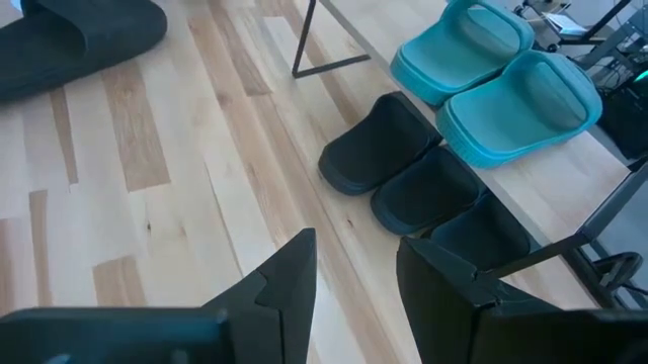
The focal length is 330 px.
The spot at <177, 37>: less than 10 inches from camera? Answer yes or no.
No.

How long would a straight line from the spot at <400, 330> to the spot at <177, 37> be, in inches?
Roughly 20.6 inches.

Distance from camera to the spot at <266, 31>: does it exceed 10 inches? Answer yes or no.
Yes.

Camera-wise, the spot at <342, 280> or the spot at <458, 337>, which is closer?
The spot at <458, 337>.

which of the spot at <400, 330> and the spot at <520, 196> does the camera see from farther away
The spot at <400, 330>.

